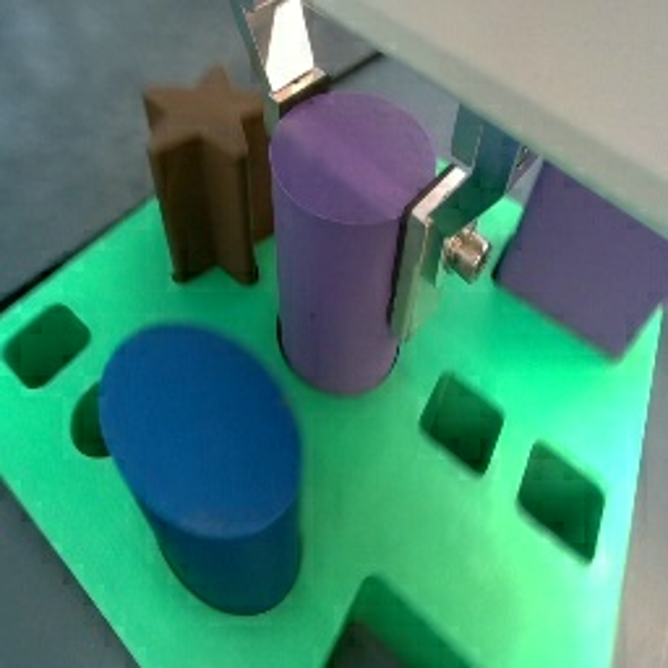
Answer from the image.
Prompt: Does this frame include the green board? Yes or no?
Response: yes

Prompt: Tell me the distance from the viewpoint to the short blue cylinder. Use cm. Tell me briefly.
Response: About 9.1 centimetres from the camera.

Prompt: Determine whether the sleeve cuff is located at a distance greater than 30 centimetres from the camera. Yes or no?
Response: I can't see the sleeve cuff here.

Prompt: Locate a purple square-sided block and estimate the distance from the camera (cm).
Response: (x=588, y=257), 16.3 centimetres

